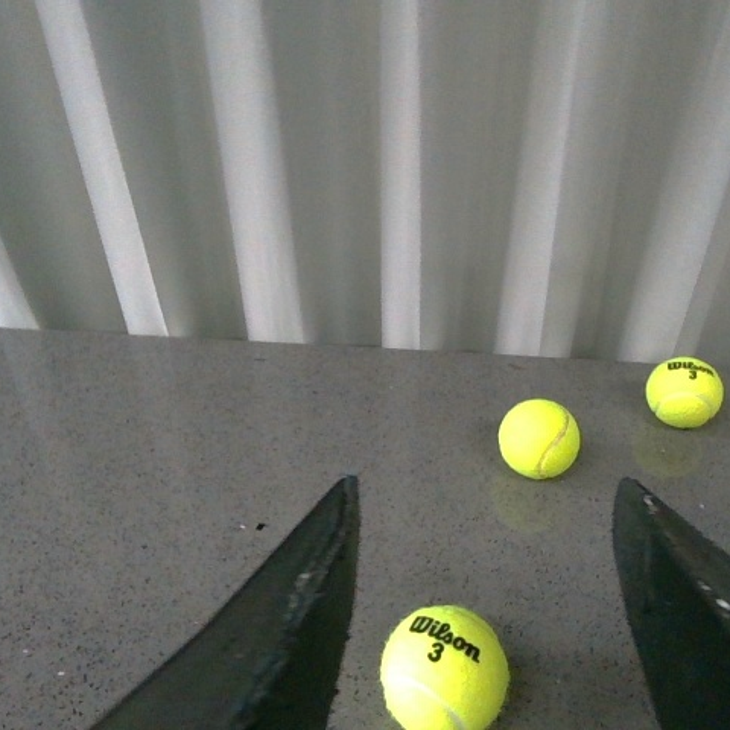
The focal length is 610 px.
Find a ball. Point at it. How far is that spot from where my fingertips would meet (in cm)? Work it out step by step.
Where the fingertips would meet: at (476, 502), depth ~ 10.2 cm
Ball: at (443, 662), depth ~ 30.4 cm
Ahead = object depth - fingertip depth = 30.4 - 10.2 = 20.2 cm
Right of the fingertips ~ 0.1 cm
Down from the fingertips ~ 12.3 cm
Straight-line distance = sqrt(ahead**2 + right**2 + down**2) = sqrt(20.2**2 + 0.1**2 + 12.3**2) = 23.7 cm
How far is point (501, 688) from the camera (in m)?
0.315
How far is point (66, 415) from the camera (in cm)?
56.8
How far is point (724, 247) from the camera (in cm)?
61.6
